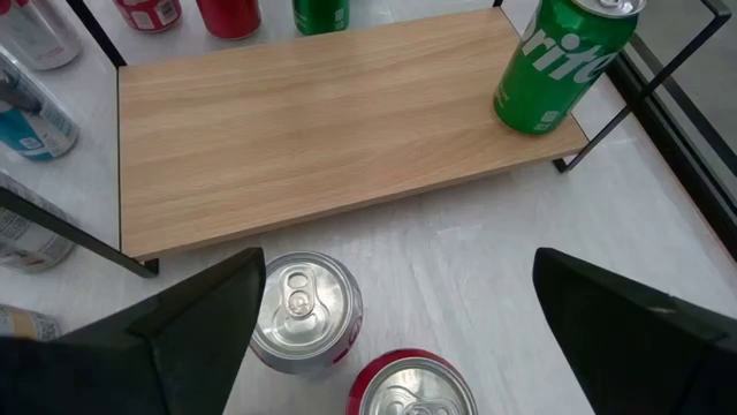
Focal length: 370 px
which is nearer, pixel [108, 346] or pixel [88, 23] -> pixel [108, 346]
what depth is the red can at [411, 391] at
In cm, please. -> 17.6 cm
Find the distance between pixel [70, 125] and the red can at [411, 391]. In cm, please. -> 38.5 cm
What is the depth value of the silver-topped can at [302, 311] (cm)? -> 18.5 cm
what depth is pixel [297, 63] at
In cm, please. -> 35.8 cm
How far away from the viewer does pixel [70, 125] sit (cm)? -> 35.1 cm
